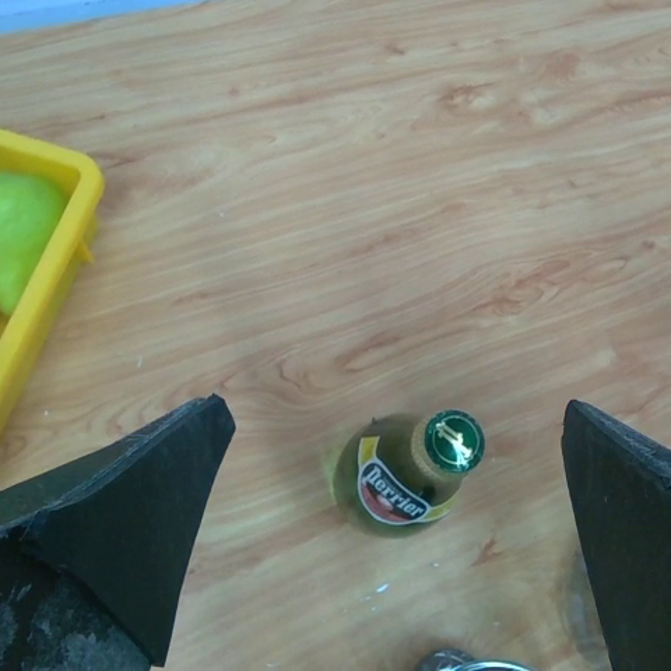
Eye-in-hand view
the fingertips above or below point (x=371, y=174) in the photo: below
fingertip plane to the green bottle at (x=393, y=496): 4.1 cm
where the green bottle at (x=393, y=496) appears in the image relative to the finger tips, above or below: below
